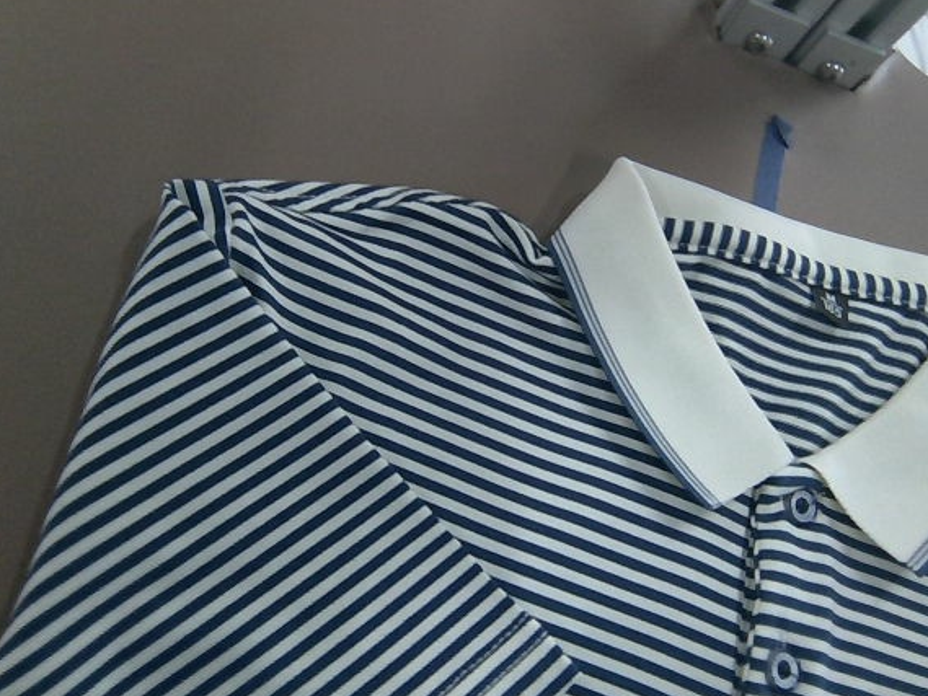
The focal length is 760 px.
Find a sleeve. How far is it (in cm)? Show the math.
Location: (240, 566)
Edges: (72, 448), (543, 631)
Size in pixels = √((543 − 72)² + (631 − 448)²) = 505 px
True size ≈ 13.2 cm
Depth = focal length × true size ÷ size in pixels = 760 × 13.2 ÷ 505 = 19.9 cm
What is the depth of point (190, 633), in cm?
18.9
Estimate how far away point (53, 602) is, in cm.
18.2
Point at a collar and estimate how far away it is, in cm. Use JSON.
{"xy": [910, 473], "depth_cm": 25.1}
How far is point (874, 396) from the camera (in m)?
0.265
